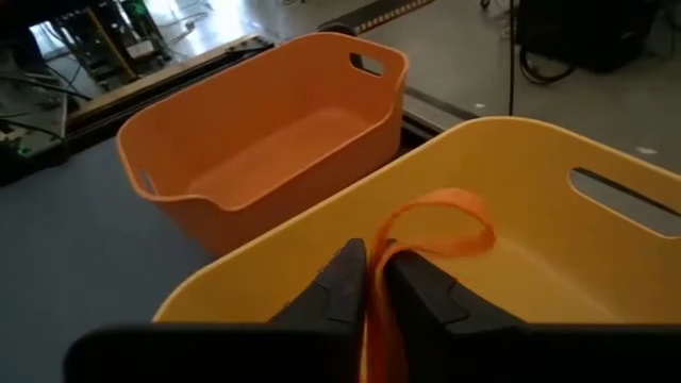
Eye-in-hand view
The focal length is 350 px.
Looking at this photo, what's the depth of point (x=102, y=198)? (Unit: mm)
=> 339 mm, roughly.
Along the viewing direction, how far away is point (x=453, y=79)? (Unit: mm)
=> Somewhere near 2003 mm.
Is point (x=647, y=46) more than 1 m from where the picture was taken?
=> yes
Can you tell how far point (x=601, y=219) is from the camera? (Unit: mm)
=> The camera is 161 mm from point (x=601, y=219).
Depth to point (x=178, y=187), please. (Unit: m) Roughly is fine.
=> I'd estimate 0.30 m.
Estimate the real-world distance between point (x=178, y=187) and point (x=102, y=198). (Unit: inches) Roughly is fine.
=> Estimated: 4 in.
